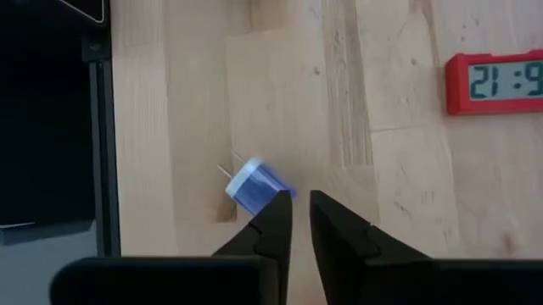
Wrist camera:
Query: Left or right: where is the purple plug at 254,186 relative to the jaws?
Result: left
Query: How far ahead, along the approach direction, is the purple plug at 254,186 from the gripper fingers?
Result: 49 mm
